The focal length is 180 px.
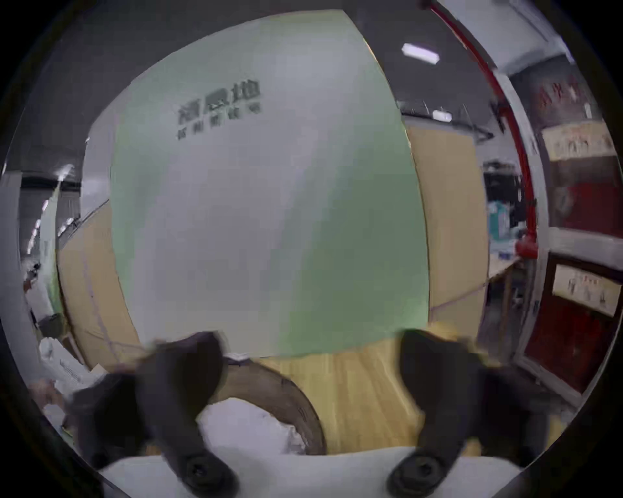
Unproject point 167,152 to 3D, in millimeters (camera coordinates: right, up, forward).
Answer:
(-451, 304, 406)

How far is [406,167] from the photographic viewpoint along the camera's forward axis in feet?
1.477

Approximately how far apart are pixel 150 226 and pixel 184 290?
0.230 m

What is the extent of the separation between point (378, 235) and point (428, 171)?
275mm

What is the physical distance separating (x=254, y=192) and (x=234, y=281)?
242mm

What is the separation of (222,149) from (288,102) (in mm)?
234

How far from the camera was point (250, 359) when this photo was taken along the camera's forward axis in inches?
18.68

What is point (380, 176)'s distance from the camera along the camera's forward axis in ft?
1.474

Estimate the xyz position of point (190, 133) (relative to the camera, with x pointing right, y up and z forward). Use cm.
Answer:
(-36.9, 35.4, 40.8)

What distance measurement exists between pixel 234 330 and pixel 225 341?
0.193ft

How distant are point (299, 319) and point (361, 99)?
0.678 meters

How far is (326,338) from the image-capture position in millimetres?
488

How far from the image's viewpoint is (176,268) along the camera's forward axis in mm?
442

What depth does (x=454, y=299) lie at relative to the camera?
53.0 centimetres

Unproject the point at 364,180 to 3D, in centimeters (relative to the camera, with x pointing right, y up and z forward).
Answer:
(13.9, 18.2, 44.9)

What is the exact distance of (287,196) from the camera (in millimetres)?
446

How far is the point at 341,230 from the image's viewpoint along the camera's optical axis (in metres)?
0.460

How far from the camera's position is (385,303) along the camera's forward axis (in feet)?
1.590
